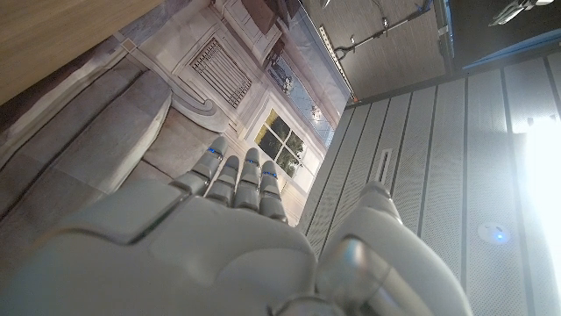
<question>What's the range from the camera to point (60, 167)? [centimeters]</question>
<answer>about 40.9 cm</answer>
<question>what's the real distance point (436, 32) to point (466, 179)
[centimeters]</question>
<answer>about 80.4 cm</answer>
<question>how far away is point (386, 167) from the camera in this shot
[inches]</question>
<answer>about 53.1 in</answer>
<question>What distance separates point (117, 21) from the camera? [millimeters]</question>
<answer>about 447 mm</answer>
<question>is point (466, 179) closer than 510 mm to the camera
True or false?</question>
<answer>false</answer>
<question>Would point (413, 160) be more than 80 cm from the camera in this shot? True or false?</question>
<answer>true</answer>
